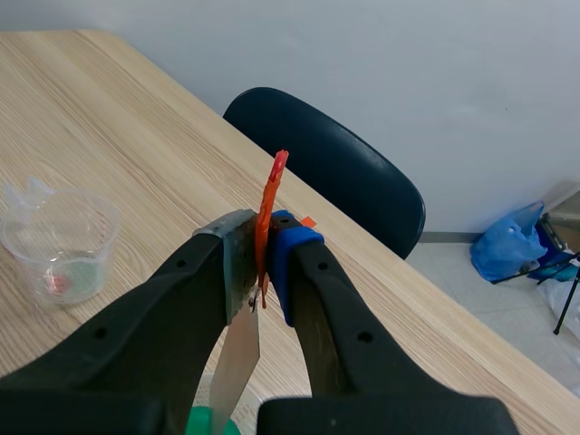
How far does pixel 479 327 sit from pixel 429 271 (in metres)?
1.226

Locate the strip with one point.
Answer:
[234, 363]

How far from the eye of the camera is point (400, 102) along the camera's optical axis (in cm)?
109.9

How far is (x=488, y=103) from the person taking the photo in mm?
1175

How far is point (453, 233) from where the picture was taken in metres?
1.757

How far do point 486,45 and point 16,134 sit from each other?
113.3 cm

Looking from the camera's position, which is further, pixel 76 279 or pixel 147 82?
pixel 147 82

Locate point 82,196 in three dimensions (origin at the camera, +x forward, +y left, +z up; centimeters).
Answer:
(35.2, 21.4, 1.9)

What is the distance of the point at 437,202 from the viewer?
1540mm

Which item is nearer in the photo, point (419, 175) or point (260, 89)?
point (260, 89)

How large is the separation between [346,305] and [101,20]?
0.913 m

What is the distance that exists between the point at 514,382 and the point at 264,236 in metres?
0.508

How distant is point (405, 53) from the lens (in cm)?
97.0

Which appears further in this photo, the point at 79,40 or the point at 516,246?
the point at 516,246

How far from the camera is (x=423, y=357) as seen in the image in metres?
0.448

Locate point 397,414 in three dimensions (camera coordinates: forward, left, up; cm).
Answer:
(4.3, -1.2, -2.4)

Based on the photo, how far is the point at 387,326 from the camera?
463mm

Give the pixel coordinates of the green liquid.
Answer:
[206,421]

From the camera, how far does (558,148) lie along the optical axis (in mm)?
1426
